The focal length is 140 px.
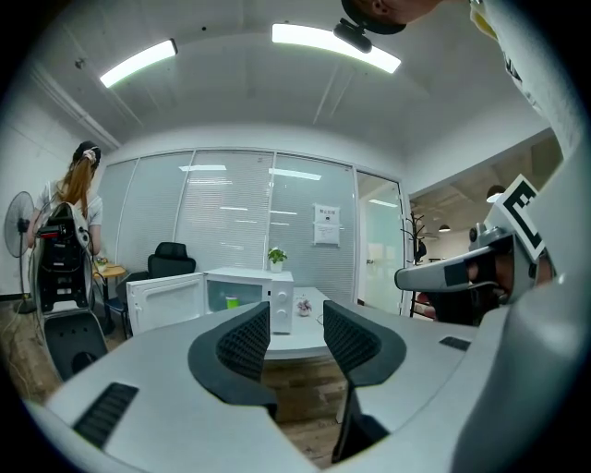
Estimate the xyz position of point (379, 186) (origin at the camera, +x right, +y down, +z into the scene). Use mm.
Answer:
(1357, -787, 2041)

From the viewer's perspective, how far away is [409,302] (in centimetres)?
173.1

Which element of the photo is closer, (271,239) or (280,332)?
(280,332)

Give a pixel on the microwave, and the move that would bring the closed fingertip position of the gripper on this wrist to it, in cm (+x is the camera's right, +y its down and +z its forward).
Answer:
(268, 294), offset (-14.3, 23.4, 51.2)

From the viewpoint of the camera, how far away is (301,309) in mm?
801

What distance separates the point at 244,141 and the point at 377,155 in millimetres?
2201

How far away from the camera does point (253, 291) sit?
0.64m

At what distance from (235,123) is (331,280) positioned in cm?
265.6

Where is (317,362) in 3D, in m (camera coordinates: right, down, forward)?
(0.217, 1.375, 1.162)

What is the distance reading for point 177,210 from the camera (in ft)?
4.63

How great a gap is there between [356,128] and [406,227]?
196.3 cm

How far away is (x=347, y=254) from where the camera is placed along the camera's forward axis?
172.0cm

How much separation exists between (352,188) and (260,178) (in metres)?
1.26

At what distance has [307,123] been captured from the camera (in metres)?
1.91

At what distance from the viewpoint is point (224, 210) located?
1.53m

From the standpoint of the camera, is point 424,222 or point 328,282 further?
point 424,222

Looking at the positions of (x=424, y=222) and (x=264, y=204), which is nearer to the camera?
(x=264, y=204)

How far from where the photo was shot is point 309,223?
1.69 m
